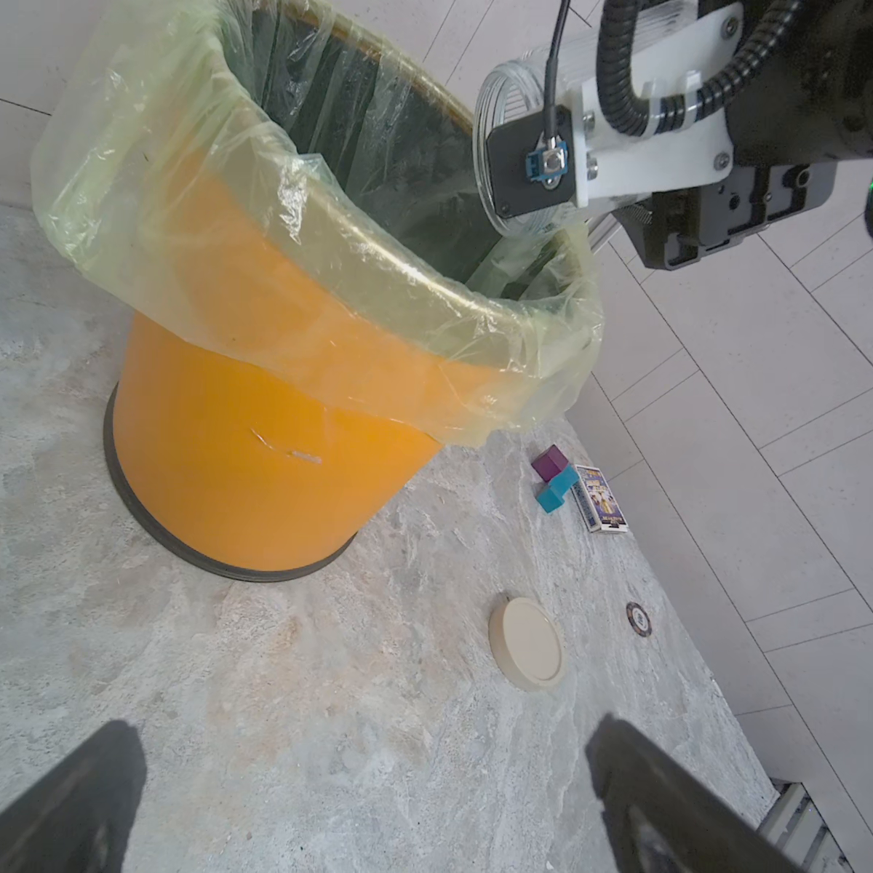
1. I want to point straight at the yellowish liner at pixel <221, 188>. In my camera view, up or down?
up
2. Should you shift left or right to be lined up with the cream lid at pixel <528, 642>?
right
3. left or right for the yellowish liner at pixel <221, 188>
left
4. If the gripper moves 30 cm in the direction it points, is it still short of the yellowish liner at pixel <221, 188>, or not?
No
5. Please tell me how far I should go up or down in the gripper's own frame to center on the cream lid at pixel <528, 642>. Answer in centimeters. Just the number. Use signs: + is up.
-26.4
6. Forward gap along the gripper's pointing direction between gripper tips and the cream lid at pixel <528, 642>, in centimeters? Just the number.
27.2
